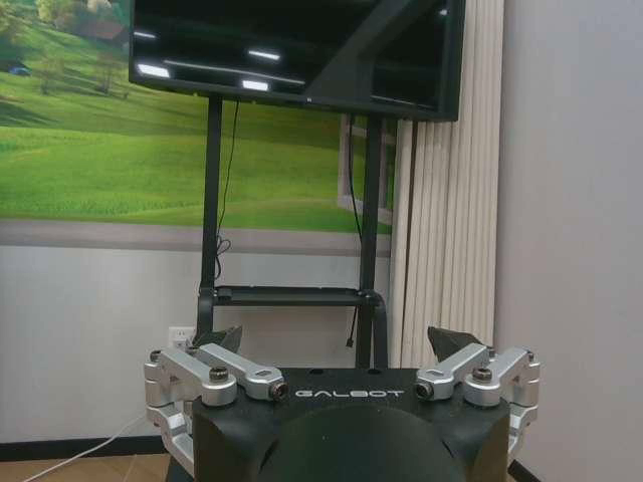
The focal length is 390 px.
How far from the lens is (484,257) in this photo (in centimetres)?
136.3

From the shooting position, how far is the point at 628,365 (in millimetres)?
944

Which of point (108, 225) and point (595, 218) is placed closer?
point (595, 218)

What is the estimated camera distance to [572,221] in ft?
3.633

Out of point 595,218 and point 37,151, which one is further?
point 37,151

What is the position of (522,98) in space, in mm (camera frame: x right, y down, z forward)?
(685, -485, 1301)

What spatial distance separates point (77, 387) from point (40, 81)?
3.203ft

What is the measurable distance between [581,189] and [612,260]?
0.216 m

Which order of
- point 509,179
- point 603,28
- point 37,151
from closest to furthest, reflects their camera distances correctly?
point 603,28
point 37,151
point 509,179

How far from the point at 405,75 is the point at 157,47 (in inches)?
27.63

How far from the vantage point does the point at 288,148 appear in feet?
4.458

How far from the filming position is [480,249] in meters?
1.359

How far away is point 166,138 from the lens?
1283 millimetres

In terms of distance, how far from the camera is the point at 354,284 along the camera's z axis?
1438 millimetres

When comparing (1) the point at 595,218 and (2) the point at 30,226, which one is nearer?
(1) the point at 595,218

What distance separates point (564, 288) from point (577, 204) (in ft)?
0.799

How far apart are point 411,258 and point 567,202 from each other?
0.479 meters

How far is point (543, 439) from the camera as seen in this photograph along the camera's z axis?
1188 millimetres

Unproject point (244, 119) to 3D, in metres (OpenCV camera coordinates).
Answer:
(-0.245, -0.420, 1.326)

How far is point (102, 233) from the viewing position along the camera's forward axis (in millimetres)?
1264

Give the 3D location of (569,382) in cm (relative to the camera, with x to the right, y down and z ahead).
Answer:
(71.3, 39.1, 110.5)

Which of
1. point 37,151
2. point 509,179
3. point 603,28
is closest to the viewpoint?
point 603,28

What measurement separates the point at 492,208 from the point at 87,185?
4.415 ft
